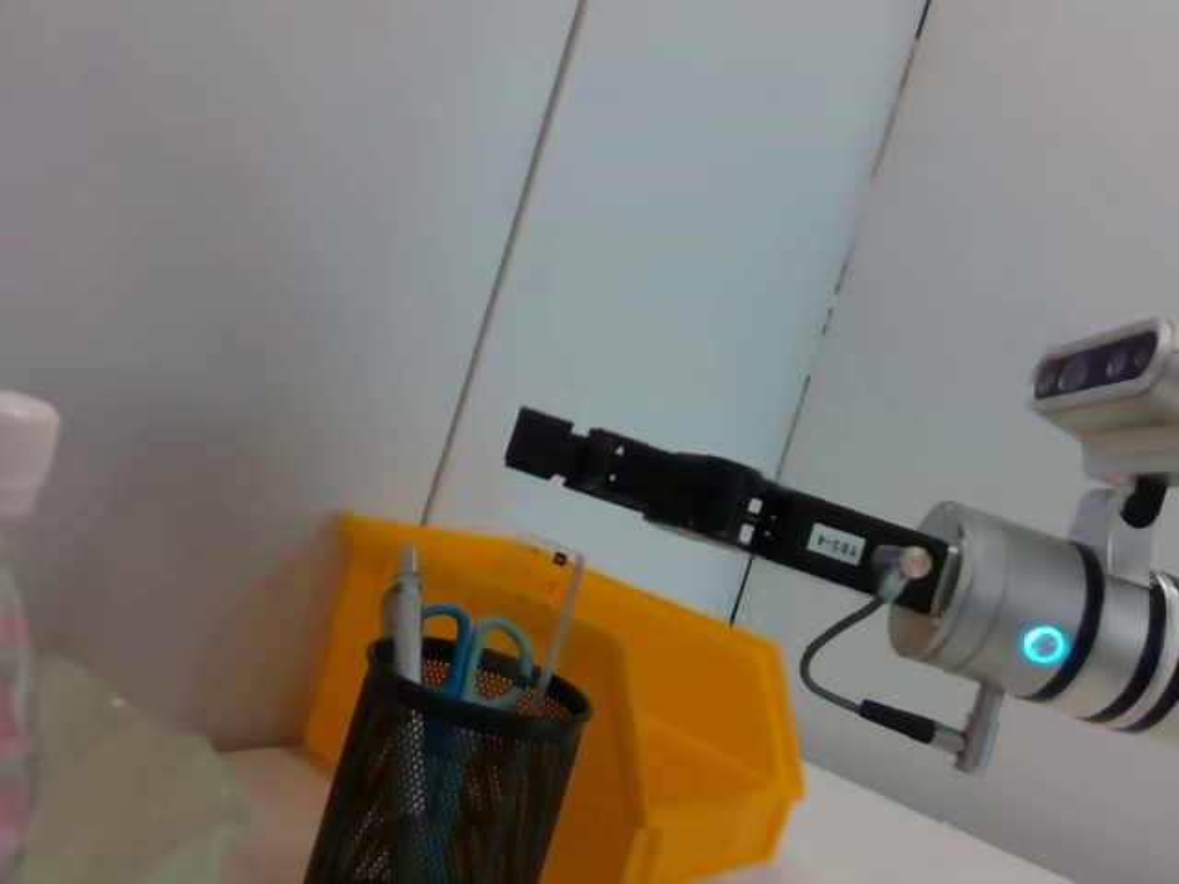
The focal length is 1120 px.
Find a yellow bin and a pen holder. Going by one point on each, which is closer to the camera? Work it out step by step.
Yellow bin: at (686, 783), depth ~ 55.9 cm
Pen holder: at (448, 787), depth ~ 36.4 cm
Compare the depths: 36.4 < 55.9
Answer: pen holder
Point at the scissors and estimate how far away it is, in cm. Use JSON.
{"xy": [472, 645], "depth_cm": 41.2}
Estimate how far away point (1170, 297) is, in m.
0.79
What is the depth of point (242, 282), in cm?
48.3
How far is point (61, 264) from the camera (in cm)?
42.7
